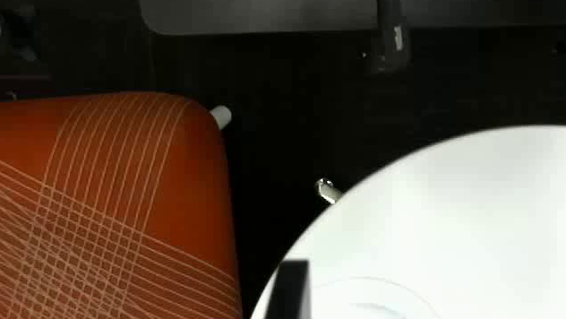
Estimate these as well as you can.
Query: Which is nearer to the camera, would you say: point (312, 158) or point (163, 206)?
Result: point (163, 206)
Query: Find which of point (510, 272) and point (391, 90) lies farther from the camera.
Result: point (391, 90)
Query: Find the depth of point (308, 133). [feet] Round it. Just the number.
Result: 4
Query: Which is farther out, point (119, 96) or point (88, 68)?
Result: point (88, 68)
